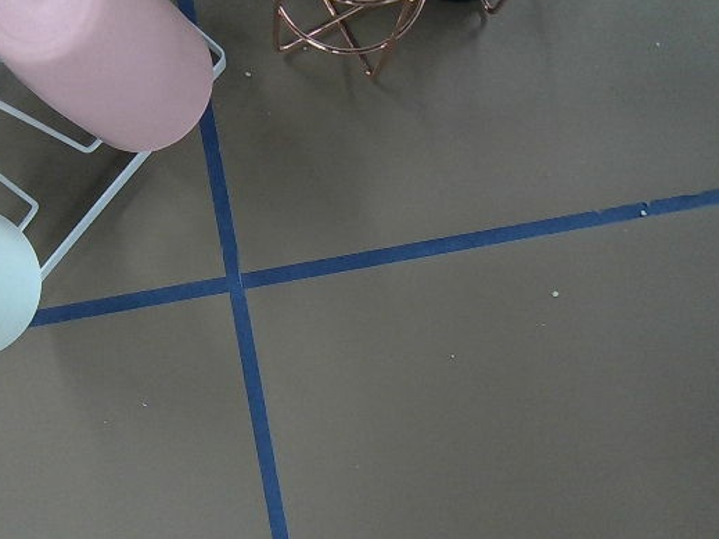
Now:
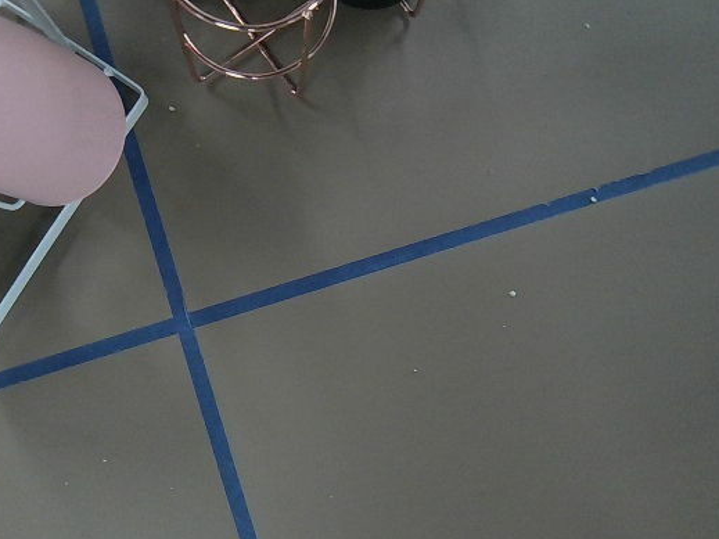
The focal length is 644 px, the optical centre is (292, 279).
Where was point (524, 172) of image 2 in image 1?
[579, 178]
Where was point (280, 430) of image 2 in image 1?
[315, 396]
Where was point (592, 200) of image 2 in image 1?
[641, 213]
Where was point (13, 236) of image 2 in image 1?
[80, 178]
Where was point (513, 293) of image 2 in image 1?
[555, 293]
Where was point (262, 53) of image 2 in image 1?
[341, 30]
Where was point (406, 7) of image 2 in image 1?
[486, 4]
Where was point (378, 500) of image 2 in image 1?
[401, 476]
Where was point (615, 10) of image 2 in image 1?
[686, 32]
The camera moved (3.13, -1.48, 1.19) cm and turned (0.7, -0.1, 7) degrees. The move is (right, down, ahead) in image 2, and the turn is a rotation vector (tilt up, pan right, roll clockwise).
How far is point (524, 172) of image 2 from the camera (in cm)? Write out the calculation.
Match in image 1: (579, 178)
Lens distortion: small
With the camera's turn undone = (579, 178) rotated by (-0.7, 0.1, -7) degrees = (566, 152)
Disparity in x = 566 − 524 = 42 px
Pixels from centre = 566 − 292 = 274 px
Depth = (focal length × move right − pixels from centre × move ahead) ÷ disparity = (644 × 3.13 − 274 × 1.19) ÷ 42 = (2015.72 − 326.06) ÷ 42 = 1689.66 ÷ 42 = 40.2 cm
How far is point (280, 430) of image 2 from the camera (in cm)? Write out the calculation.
Match in image 1: (315, 396)
Lens distortion: small
With the camera's turn undone = (315, 396) rotated by (-0.7, 0.1, -7) degrees = (331, 400)
Disparity in x = 331 − 280 = 51 px
Pixels from centre = 331 − 292 = 39 px
Depth = (focal length × move right − pixels from centre × move ahead) ÷ disparity = (644 × 3.13 − 39 × 1.19) ÷ 51 = (2015.72 − 46.41) ÷ 51 = 1969.31 ÷ 51 = 38.6 cm
